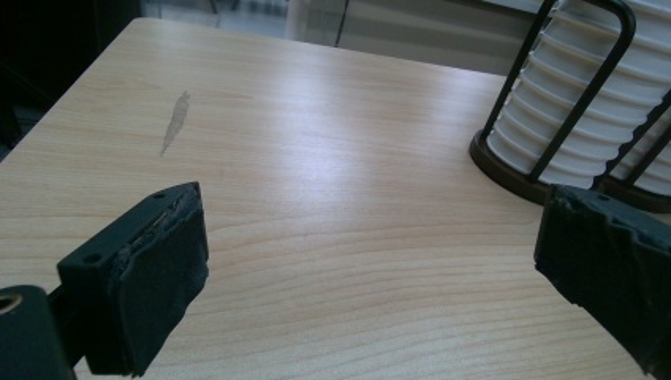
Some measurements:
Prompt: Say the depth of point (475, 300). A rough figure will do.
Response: Around 17 centimeters

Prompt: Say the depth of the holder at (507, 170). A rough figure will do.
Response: Around 26 centimeters

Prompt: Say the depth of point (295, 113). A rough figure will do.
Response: Around 29 centimeters

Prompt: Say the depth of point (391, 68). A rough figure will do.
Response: Around 44 centimeters

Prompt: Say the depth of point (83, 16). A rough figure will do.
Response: Around 100 centimeters

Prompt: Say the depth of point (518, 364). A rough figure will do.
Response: Around 14 centimeters

